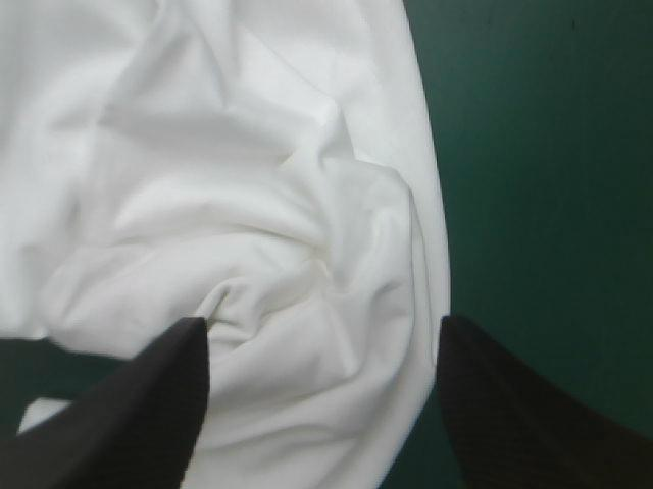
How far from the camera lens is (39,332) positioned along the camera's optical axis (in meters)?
0.21

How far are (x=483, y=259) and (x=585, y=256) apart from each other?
5.2 centimetres

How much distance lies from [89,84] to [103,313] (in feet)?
0.32

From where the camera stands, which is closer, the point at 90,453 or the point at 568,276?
the point at 90,453

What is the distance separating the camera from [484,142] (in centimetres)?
24.1

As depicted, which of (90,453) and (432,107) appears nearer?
(90,453)

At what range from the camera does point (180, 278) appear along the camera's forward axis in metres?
0.21

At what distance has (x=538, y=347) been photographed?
0.812 feet

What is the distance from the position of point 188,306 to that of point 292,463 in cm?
7.8

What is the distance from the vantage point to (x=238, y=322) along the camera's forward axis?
205 millimetres

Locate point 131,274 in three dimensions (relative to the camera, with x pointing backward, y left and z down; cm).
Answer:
(-21.2, 8.0, 2.3)

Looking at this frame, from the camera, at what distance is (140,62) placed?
216 millimetres

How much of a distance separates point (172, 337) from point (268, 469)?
13.5 cm

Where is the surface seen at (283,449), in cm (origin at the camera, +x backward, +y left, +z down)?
(-20.9, 1.6, 9.5)

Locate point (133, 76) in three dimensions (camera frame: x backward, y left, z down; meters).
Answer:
(-0.216, 0.080, -0.061)

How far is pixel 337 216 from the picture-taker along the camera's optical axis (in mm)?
231

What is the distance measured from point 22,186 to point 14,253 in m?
0.03

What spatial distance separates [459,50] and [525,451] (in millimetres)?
202

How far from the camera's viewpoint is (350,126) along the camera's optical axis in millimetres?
231

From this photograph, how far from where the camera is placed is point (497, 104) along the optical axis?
241mm

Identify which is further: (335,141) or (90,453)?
(335,141)
